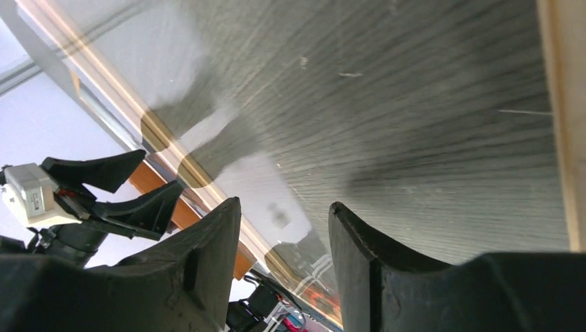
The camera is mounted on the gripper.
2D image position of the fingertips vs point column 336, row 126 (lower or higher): lower
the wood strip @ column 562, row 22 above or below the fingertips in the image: above
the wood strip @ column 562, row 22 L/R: right
